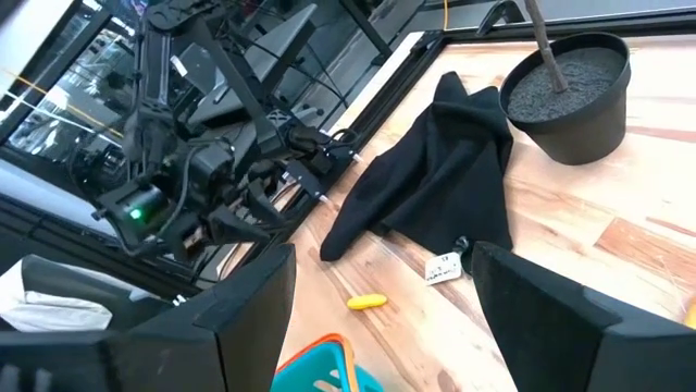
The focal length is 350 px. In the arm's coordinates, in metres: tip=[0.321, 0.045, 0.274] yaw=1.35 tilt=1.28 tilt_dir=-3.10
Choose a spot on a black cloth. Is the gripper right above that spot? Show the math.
Black cloth: at (435, 175)
Spot straight below the gripper: below the picture
Offset right in the picture ≈ -0.072 m
Offset up in the picture ≈ 0.313 m
Picture right, in the arm's axes = (cos(yaw), sin(yaw)) = (cos(1.35), sin(1.35)) = (0.219, 0.976)
Picture up, in the arm's axes = (-sin(yaw), cos(yaw)) = (-0.976, 0.219)
Move = offset right × picture right + offset up × picture up = -0.072 × (0.219, 0.976) + 0.313 × (-0.976, 0.219) = (-0.321, -0.002) m
Goal = tip + move = (0.321, 0.045) + (-0.321, -0.002) = (0.000, 0.043) m
Distance to move = √((-0.321)² + (-0.002)²) = 0.321 m
Lined up (within 0.02 m)? 0.321 ≥ 0.02, so no
